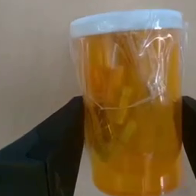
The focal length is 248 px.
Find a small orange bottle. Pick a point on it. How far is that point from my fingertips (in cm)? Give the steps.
Where the fingertips would meet: pixel (133, 108), depth: about 10.9 cm
Small orange bottle: pixel (127, 104), depth: about 8.7 cm
Ahead = object depth - fingertip depth = 8.7 - 10.9 = -2.2 cm
Right of the fingertips: about -0.4 cm
Down from the fingertips: about -0.5 cm
Straight-line distance = sqrt(ahead^2 + right^2 + down^2) = sqrt((-2.2)^2 + (-0.4)^2 + (-0.5)^2) = 2.3 cm
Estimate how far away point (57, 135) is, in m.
0.070
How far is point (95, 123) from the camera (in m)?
0.092
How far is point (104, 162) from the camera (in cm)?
9.2
